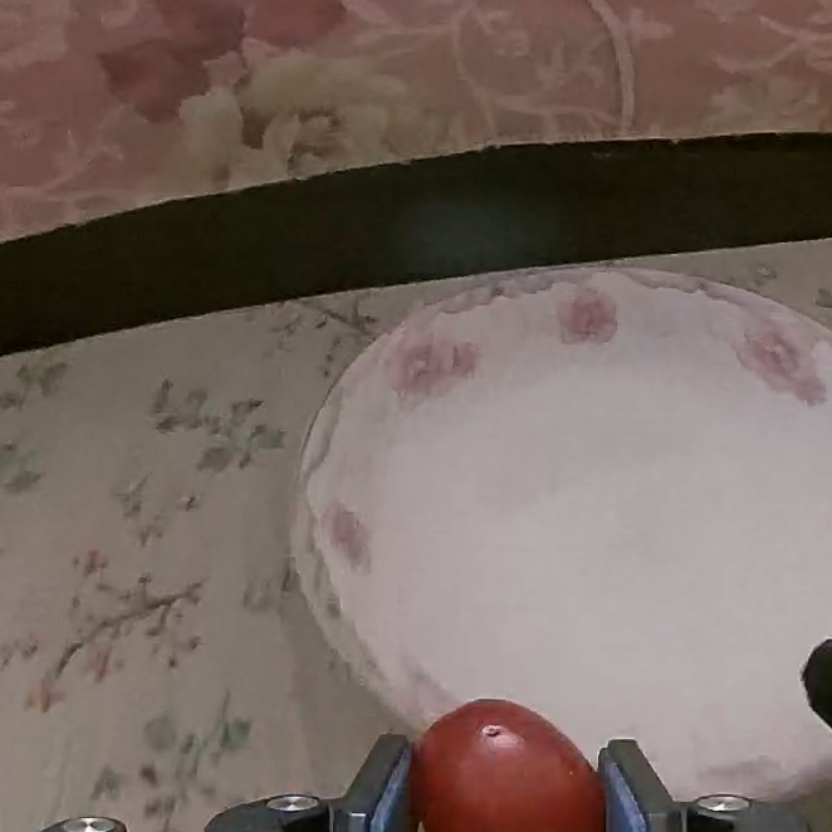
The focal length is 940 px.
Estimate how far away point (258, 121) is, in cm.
27.8
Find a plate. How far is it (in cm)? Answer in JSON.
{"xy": [603, 498], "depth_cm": 27.4}
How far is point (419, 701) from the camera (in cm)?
20.3
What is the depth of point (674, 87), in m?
0.30
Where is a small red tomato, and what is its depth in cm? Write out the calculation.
Pixel: (505, 793)
Edges: (425, 831), (580, 754)
Apparent size = √((580 - 425)² + (831 - 754)²) = 173 px
Real size ≈ 2.6 cm
Depth = focal length · real size / apparent size = 940 · 2.6 / 173 = 14.1 cm
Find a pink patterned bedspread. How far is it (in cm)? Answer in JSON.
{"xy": [79, 39], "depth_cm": 24.6}
